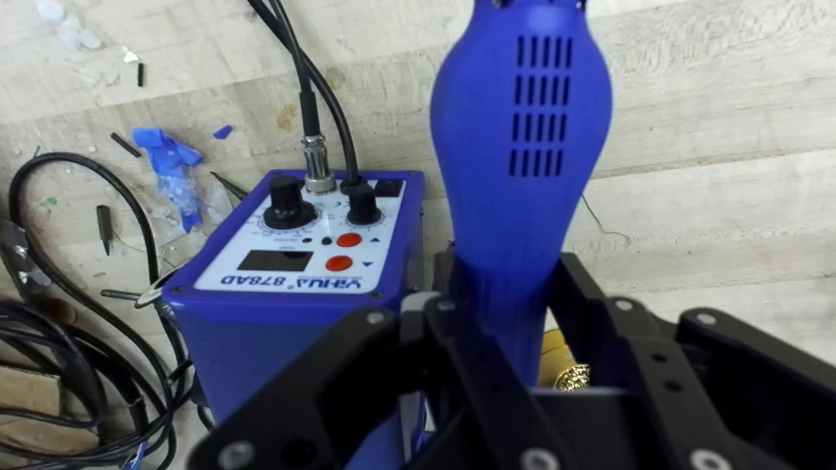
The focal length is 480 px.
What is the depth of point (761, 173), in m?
0.28
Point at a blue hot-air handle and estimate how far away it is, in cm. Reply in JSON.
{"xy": [520, 109], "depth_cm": 12.4}
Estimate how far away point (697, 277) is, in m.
0.32
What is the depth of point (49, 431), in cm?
41.3
